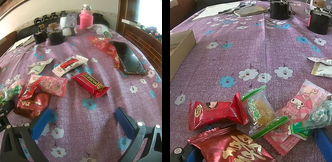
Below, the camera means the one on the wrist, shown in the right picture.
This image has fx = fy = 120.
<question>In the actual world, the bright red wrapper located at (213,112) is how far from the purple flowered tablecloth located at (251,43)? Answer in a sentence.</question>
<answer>The real-world distance between the bright red wrapper located at (213,112) and the purple flowered tablecloth located at (251,43) is approximately 14.8 centimetres.</answer>
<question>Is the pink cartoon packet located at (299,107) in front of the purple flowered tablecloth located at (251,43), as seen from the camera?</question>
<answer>Yes.</answer>
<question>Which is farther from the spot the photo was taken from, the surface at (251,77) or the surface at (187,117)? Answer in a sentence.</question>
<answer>Comparing how far the surface at (251,77) and the surface at (187,117) are from the camera, the farther is the surface at (251,77).</answer>
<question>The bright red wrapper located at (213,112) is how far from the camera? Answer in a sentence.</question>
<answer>The distance from the camera to the bright red wrapper located at (213,112) is 10.8 centimetres.</answer>
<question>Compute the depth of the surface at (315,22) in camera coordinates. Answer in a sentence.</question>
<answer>From the lens, the surface at (315,22) is about 22.7 centimetres away.</answer>
